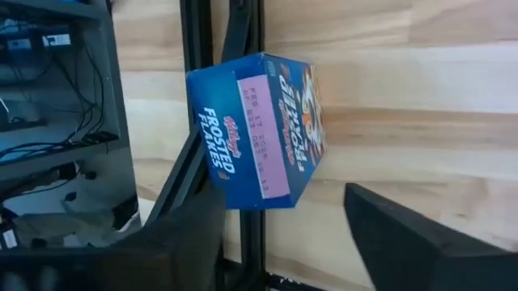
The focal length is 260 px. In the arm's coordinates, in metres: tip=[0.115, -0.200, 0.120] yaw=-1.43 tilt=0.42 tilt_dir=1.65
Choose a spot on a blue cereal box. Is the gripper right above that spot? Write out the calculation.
Blue cereal box: at (259, 128)
Going straight down, the gripper lands at: (302, 170)
Error right in the image ≈ -0.018 m
Error up in the image ≈ 0.022 m
Image right, in the arm's axes = (cos(yaw), sin(yaw)) = (cos(-1.43), sin(-1.43)) = (0.140, -0.990)
Image up, in the arm's axes = (-sin(yaw), cos(yaw)) = (0.990, 0.140)
Move = error right × image right + error up × image up = -0.018 × (0.140, -0.990) + 0.022 × (0.990, 0.140) = (0.019, 0.021) m
Goal = tip + move = (0.115, -0.200) + (0.019, 0.021) = (0.134, -0.179) m
Distance to move = √(0.019² + 0.021²) = 0.028 m
Lined up (within 0.02 m)? 0.028 ≥ 0.02, so no
